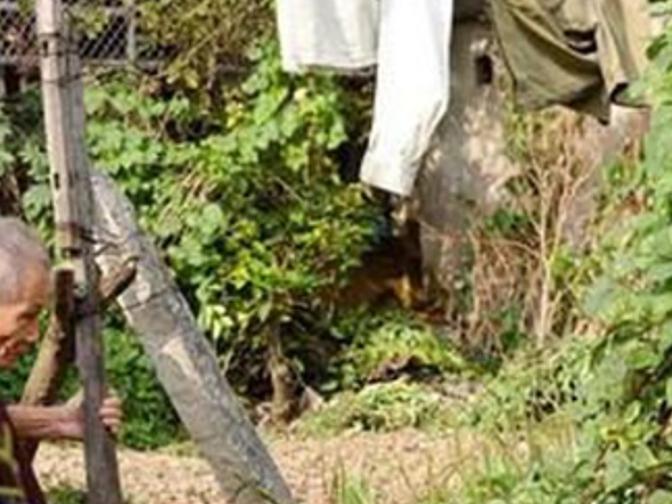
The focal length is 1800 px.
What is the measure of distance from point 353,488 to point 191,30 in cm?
395

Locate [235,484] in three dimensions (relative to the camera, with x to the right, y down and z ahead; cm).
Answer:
(-29, 67, 521)

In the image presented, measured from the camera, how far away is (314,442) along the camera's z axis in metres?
8.20

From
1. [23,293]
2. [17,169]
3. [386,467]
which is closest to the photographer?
[23,293]

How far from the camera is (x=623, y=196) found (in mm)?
6269

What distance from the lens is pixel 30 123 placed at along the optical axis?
884 cm

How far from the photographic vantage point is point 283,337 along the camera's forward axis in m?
9.31

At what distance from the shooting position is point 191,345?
5089 mm

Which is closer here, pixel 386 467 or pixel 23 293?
pixel 23 293

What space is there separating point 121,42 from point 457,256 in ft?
7.25

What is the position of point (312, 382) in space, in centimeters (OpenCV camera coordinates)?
(-13, 69, 947)

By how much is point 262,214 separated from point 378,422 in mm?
1243

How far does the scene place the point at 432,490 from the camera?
19.3ft

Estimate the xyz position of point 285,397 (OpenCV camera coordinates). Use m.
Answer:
(-0.26, 0.74, 9.18)

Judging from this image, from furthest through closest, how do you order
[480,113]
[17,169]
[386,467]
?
[480,113] > [17,169] > [386,467]

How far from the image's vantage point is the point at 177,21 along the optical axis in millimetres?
9107

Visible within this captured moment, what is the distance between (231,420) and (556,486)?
3.09 feet

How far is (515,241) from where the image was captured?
948cm

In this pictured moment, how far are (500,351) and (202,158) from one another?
1.86m

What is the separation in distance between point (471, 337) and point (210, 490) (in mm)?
3024

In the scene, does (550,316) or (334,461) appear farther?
(550,316)

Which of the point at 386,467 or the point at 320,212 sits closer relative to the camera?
the point at 386,467

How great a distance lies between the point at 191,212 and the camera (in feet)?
28.9
